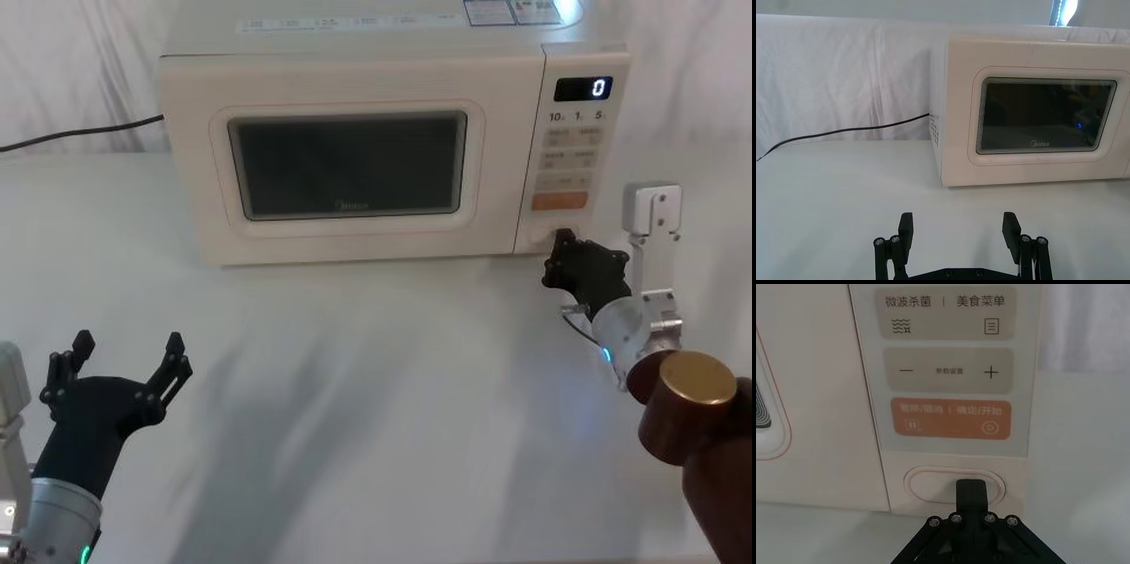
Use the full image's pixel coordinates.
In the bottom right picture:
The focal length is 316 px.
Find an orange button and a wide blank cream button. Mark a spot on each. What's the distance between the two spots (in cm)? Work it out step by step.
Orange button: pixel (949, 417), depth ≈ 15.4 cm
Wide blank cream button: pixel (940, 483), depth ≈ 17.6 cm
Gap across the image ≈ 4.0 cm
Depth gap = 17.6 - 15.4 = 2.2 cm
Straight-line distance = √(gap across the image² + depth gap²) = √(4.0² + 2.2²) = 4.6 cm
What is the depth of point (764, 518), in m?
0.209
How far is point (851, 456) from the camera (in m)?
0.175
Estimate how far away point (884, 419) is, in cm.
15.9
